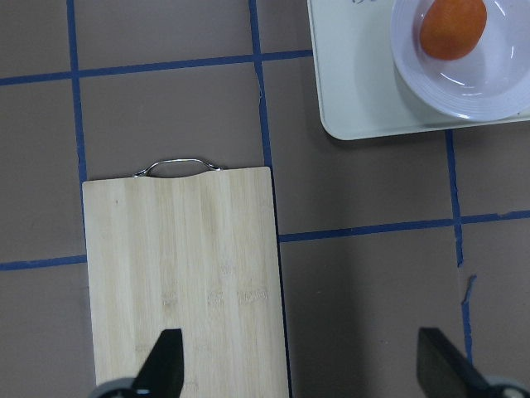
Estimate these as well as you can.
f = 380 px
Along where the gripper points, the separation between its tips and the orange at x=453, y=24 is 0.308 meters.
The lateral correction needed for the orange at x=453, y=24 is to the right.
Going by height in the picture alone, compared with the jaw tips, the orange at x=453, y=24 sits higher.
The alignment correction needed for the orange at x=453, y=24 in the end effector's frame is 0.199 meters to the right and 0.226 meters up.
